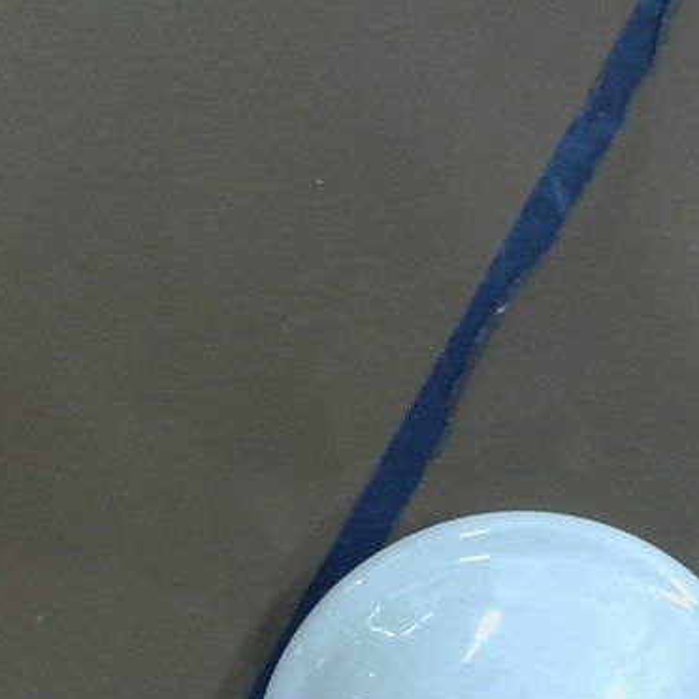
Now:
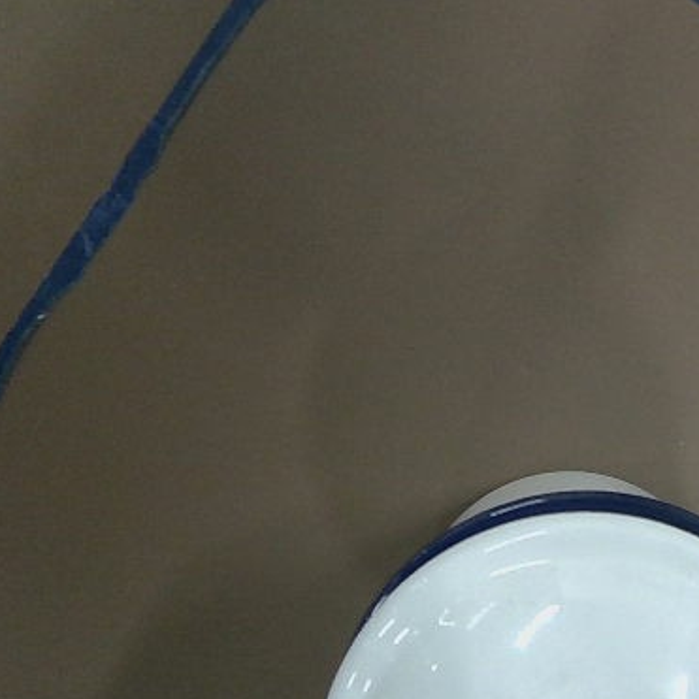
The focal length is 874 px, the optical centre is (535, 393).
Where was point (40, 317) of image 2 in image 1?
[500, 310]
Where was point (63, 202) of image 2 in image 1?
[519, 133]
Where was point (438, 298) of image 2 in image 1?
out of view
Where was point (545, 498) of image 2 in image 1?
out of view
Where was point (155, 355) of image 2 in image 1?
[672, 352]
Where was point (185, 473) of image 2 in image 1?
out of view
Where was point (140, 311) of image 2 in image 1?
[645, 289]
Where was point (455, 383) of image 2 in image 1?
out of view
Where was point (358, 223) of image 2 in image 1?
out of view
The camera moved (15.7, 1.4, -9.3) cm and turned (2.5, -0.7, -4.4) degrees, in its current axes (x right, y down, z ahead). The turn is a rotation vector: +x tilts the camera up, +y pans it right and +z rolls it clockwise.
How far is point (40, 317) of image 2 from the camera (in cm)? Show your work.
Match in image 1: (500, 310)
Lens distortion: small
Corrected for the turn = (500, 310) rotated by (-2.5, 0.7, 4.4) degrees = (516, 346)
Shift in x = 516 − 40 = 476 px
Pixels from centre = 516 − 535 = -19 px
Depth = (focal length × move right − pixels from centre × move ahead) / shift = (874 × 15.7 − (-19) × (-9.3)) / 476 = (13721.8 − 176.7) / 476 = 13545.1 / 476 = 28.5 cm
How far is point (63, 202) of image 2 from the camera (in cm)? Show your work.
Match in image 1: (519, 133)
Lens distortion: small
Corrected for the turn = (519, 133) rotated by (-2.5, 0.7, 4.4) degrees = (548, 174)
Shift in x = 548 − 63 = 485 px
Pixels from centre = 548 − 535 = 13 px
Depth = (focal length × move right − pixels from centre × move ahead) / shift = (874 × 15.7 − 13 × (-9.3)) / 485 = (13721.8 − (-120.9)) / 485 = 13842.7 / 485 = 28.5 cm
